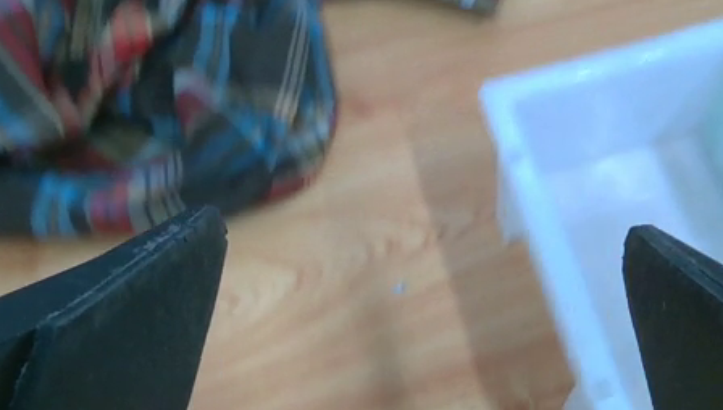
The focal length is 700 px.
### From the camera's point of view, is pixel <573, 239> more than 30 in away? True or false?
false

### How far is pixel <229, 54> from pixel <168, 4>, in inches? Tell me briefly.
About 1.9 in apart.

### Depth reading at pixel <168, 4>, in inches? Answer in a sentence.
The depth is 14.4 in.

